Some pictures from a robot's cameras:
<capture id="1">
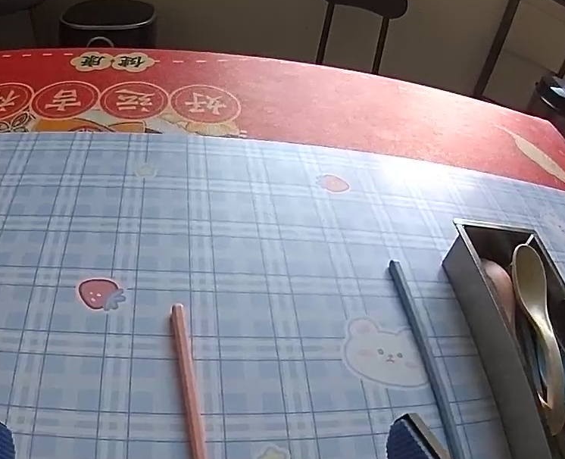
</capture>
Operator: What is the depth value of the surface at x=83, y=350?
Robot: 24.1 centimetres
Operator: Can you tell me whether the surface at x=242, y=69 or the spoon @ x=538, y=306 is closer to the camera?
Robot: the spoon @ x=538, y=306
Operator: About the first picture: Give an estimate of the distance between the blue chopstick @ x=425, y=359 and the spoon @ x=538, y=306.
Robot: 10.9 centimetres
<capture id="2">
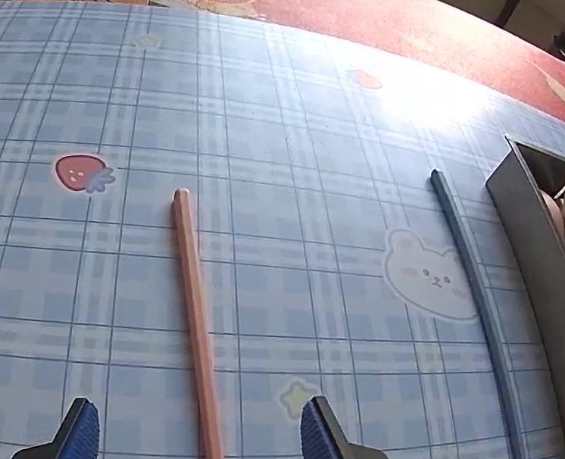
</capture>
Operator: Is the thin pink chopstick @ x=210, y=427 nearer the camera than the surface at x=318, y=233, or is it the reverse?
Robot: the thin pink chopstick @ x=210, y=427
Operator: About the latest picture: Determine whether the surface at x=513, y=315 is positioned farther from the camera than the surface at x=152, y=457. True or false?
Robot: true
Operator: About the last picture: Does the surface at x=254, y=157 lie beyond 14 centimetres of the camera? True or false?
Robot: true
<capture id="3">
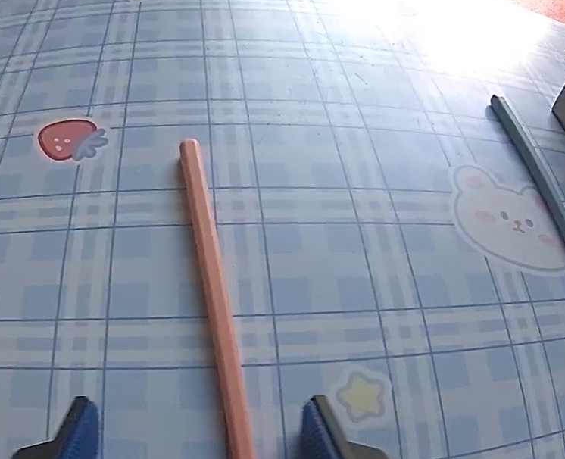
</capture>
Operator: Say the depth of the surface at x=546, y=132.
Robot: 22.8 centimetres
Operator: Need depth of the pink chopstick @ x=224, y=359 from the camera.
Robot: 12.8 centimetres
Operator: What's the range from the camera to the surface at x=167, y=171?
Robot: 16.8 centimetres
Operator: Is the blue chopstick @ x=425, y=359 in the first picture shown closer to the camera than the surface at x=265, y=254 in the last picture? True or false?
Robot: false
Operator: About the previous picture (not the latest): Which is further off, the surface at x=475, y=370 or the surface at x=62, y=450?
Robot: the surface at x=475, y=370
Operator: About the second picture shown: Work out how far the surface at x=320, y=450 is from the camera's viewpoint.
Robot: 9.5 centimetres
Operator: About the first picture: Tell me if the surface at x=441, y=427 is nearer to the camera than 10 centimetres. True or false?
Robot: false
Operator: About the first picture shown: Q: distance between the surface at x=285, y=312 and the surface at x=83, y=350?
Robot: 12.7 centimetres
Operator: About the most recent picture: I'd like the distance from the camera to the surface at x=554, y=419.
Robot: 13.5 centimetres
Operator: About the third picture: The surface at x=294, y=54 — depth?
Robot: 22.4 centimetres
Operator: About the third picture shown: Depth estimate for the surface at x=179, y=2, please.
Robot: 24.4 centimetres
